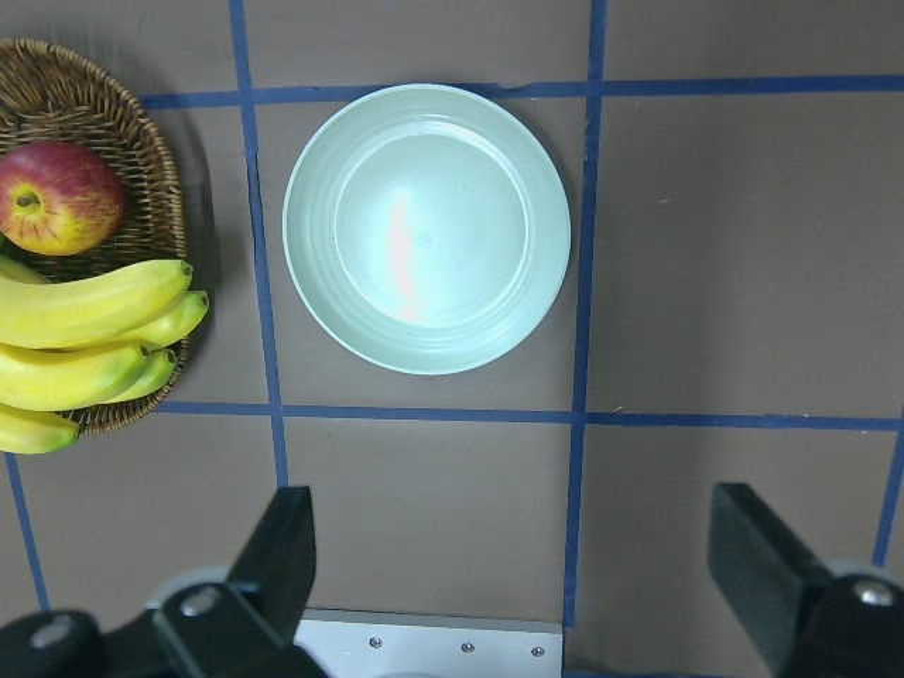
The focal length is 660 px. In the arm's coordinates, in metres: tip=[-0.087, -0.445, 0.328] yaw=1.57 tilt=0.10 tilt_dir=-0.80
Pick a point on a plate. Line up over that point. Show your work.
Plate: pixel (428, 225)
Spot straight below the gripper: (523, 267)
Offset right in the image ≈ -0.067 m
Offset up in the image ≈ 0.029 m
Image right, in the arm's axes = (cos(yaw), sin(yaw)) = (cos(1.57), sin(1.57)) = (0.001, 1.000)
Image up, in the arm's axes = (-sin(yaw), cos(yaw)) = (-1.000, 0.001)
Move = offset right × image right + offset up × image up = -0.067 × (0.001, 1.000) + 0.029 × (-1.000, 0.001) = (-0.029, -0.067) m
Target = tip + move = (-0.087, -0.445) + (-0.029, -0.067) = (-0.116, -0.512) m
Length of the move = √((-0.029)² + (-0.067)²) = 0.073 m
Already lined up (within 0.02 m)? 0.073 ≥ 0.02, so no
